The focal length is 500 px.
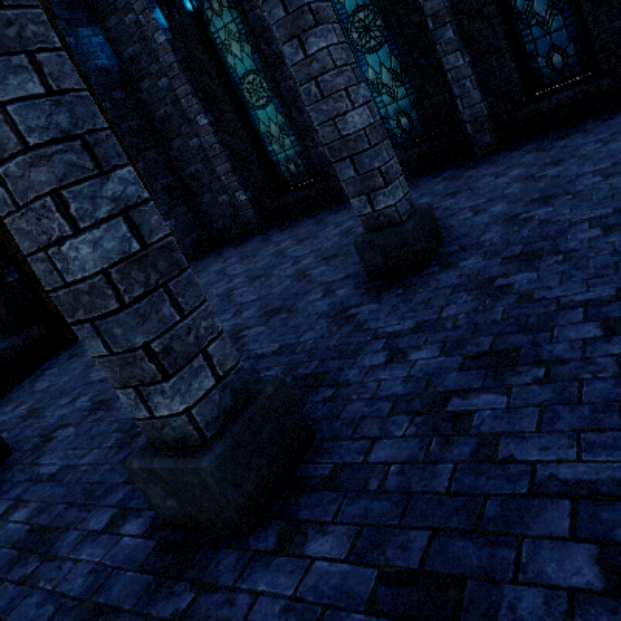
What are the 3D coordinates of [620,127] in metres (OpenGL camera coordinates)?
(4.38, 2.57, -6.29)

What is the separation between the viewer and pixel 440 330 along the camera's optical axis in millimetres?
3711

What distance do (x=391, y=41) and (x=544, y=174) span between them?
183 inches

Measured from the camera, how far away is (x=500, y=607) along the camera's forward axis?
5.97 ft

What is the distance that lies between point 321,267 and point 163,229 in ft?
14.0

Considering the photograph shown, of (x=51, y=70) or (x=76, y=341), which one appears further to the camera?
(x=76, y=341)

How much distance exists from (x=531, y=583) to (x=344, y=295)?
377 cm

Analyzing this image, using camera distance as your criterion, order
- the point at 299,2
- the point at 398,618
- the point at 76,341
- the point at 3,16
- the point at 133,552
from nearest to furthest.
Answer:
the point at 398,618, the point at 3,16, the point at 133,552, the point at 299,2, the point at 76,341

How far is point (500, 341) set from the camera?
126 inches

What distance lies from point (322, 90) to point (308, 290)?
245 centimetres

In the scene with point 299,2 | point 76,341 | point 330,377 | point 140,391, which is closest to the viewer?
point 140,391

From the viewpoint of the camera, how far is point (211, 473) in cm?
263

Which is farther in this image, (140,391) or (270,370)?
(270,370)

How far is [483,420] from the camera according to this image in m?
2.65

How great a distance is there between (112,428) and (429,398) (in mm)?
3315

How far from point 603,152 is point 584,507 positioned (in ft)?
17.4

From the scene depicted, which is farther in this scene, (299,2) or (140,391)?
(299,2)

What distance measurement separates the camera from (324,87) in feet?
14.8

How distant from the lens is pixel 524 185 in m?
5.96

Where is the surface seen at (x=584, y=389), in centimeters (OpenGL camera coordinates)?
(141, -40, -247)

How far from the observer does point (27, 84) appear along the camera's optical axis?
2.24 m

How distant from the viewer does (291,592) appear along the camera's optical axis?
2.35m

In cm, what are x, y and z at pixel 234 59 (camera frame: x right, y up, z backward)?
(-168, 562, -1063)
